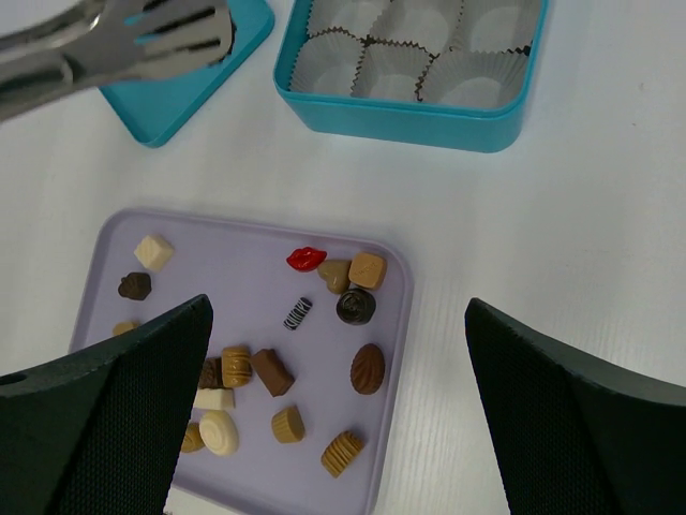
the teal box @ 397,119 depth estimate	307 mm
farther from viewpoint the point at 438,351 vs the point at 60,131	the point at 60,131
3D distance between the point at 438,351 and the teal box @ 397,119	171 mm
the point at 573,20 z-depth	316 mm
estimated 3D distance, the point at 394,337 to the point at 573,20	276 mm
